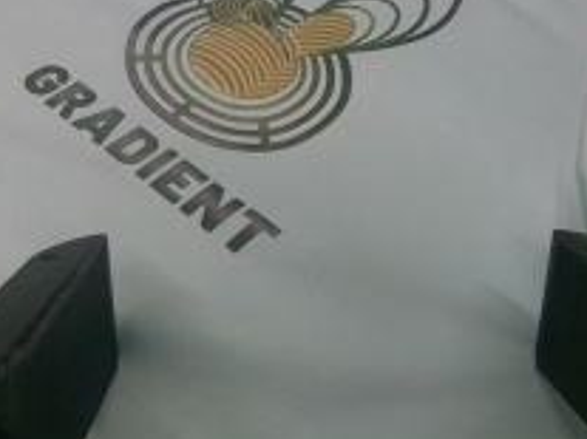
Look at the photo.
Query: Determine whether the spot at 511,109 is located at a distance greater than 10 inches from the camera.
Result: No
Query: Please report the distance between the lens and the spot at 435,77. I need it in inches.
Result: Estimated at 5.5 inches.
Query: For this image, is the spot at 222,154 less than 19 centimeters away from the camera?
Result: Yes
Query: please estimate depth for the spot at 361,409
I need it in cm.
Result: Estimated at 10.1 centimeters.
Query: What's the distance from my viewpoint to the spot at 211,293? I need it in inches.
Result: Roughly 4.3 inches.
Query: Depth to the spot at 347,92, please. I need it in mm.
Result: Somewhere near 136 millimeters.
